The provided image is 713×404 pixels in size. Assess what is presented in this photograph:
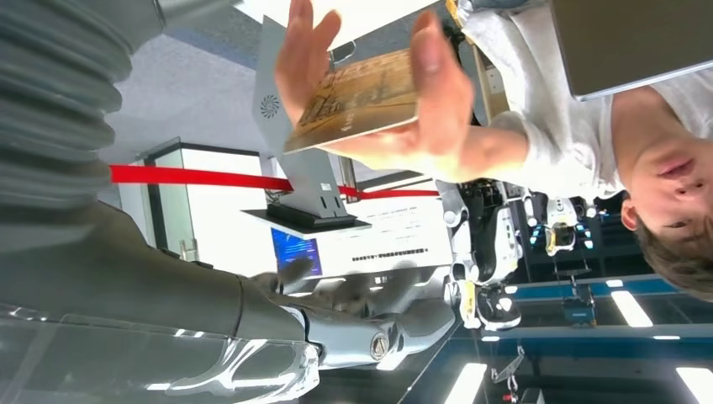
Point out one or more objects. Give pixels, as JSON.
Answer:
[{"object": "tan card", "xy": [357, 97]}]

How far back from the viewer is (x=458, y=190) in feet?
5.960

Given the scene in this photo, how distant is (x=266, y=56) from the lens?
55.65 inches
